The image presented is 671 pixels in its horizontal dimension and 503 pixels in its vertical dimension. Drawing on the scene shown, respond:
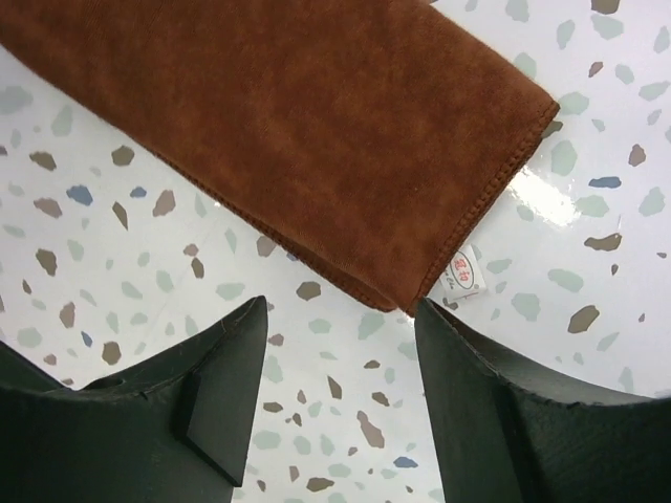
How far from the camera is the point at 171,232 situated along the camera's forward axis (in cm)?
26.7

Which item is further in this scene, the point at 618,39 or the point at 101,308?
the point at 101,308

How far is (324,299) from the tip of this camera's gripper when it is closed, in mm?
115

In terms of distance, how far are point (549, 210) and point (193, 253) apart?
21.9 centimetres

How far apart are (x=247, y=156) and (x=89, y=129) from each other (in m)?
0.114

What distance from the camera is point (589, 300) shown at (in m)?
0.240

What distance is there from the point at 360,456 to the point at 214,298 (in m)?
0.149

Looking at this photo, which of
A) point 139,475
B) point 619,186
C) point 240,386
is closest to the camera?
point 139,475

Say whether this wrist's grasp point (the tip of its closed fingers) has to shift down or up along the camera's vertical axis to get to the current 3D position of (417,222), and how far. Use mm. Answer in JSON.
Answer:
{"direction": "up", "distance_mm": 38}

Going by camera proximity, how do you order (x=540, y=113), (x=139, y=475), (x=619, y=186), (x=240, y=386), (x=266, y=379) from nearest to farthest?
(x=139, y=475)
(x=240, y=386)
(x=540, y=113)
(x=619, y=186)
(x=266, y=379)

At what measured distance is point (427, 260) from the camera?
0.230 metres

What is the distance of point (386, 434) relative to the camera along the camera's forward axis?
0.916ft

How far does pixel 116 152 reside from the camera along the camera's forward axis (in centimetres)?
26.0

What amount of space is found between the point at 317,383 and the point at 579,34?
0.829 ft

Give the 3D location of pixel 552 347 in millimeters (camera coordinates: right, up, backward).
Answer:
(127, -55, -250)

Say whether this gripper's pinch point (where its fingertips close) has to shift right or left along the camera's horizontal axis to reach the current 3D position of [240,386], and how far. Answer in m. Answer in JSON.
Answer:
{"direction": "left", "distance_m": 0.027}

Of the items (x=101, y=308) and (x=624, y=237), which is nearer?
(x=624, y=237)

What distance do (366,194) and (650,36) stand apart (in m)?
0.164

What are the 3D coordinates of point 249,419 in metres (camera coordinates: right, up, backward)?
(-0.028, -0.048, -0.123)

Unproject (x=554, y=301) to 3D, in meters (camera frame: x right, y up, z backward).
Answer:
(0.125, -0.026, -0.244)

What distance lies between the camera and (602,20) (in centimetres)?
20.8

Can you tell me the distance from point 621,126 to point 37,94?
346 mm

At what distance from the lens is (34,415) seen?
4.3 centimetres

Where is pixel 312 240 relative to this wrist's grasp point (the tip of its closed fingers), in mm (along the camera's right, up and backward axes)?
(-16, 28, -85)

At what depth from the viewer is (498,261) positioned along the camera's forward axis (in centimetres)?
24.3

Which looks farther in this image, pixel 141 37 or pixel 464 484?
pixel 141 37

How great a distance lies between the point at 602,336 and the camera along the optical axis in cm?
24.4
